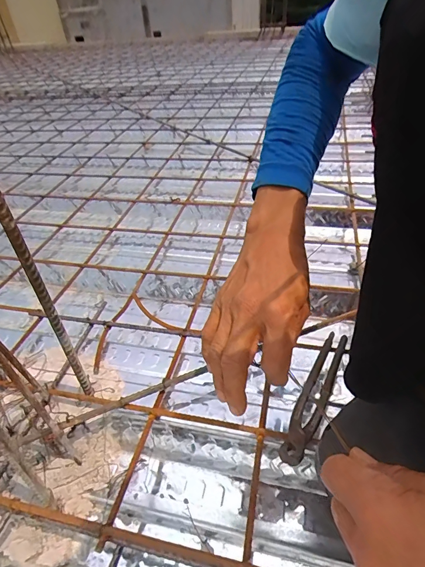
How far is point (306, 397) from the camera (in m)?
0.48
